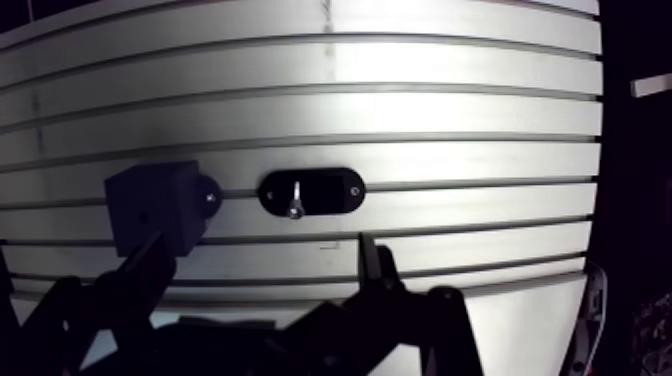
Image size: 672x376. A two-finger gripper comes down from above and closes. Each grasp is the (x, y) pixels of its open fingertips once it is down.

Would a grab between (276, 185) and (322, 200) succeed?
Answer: Yes

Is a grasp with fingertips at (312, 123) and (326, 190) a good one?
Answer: No

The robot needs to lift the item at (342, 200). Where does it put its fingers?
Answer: [[291, 166], [320, 225]]

